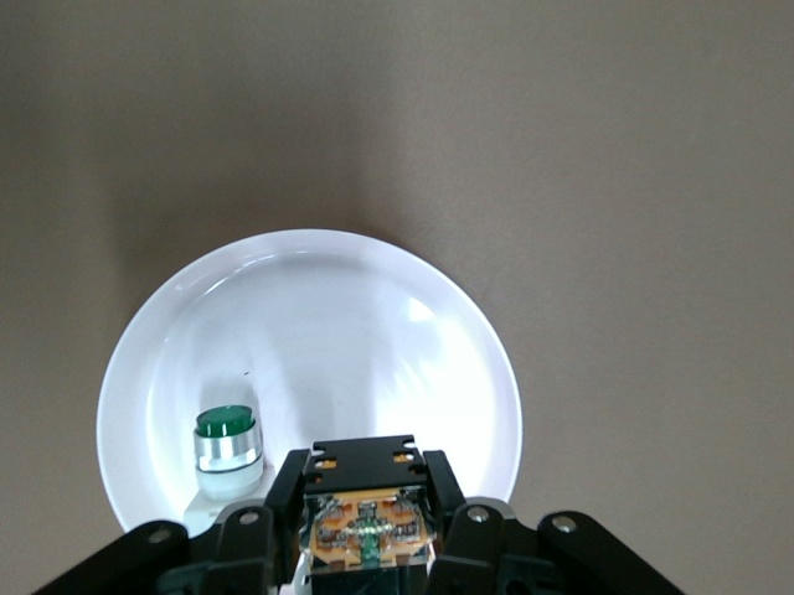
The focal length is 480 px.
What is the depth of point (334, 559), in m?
0.137
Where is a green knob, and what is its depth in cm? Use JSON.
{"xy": [230, 420], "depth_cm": 19.9}
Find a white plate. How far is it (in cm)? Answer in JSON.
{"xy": [331, 331], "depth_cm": 21.7}
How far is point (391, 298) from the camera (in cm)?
21.4
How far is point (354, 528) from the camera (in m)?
0.139
